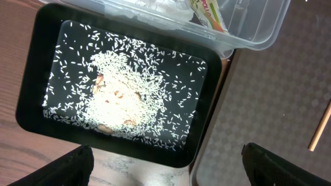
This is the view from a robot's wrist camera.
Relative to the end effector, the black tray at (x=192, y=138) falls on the right.
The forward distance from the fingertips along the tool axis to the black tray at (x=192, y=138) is 15.1 cm.
